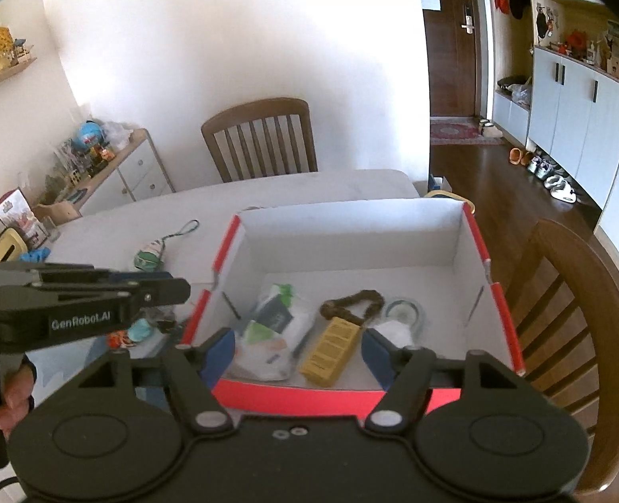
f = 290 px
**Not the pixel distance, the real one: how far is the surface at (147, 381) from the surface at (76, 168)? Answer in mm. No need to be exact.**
1446 millimetres

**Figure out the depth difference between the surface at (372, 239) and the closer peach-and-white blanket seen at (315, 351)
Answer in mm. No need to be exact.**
I don't see a peach-and-white blanket.

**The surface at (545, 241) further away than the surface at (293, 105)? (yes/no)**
no

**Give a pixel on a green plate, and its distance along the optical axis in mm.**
I don't see a green plate.

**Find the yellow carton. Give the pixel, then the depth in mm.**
(332, 351), 292 millimetres

